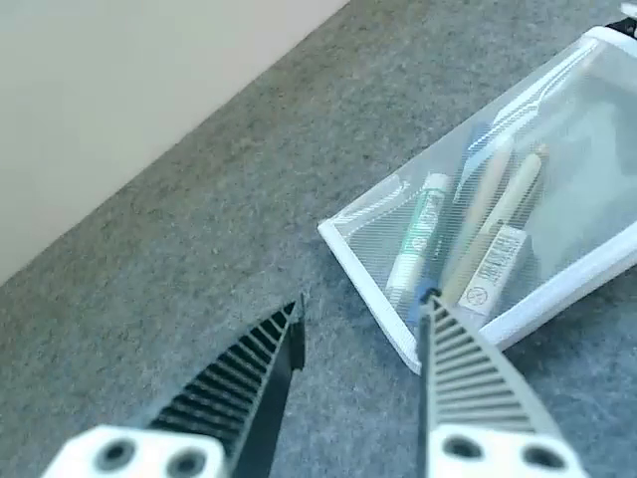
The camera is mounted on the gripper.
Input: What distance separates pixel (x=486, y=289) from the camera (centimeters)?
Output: 24.4 centimetres
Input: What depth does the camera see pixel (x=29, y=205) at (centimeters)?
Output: 44.6 centimetres
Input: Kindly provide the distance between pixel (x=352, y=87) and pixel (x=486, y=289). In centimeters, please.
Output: 25.6 centimetres
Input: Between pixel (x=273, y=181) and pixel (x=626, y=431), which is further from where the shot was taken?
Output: pixel (x=273, y=181)
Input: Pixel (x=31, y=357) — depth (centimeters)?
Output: 38.0 centimetres
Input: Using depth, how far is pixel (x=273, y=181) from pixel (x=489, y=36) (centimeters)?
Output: 22.3 centimetres
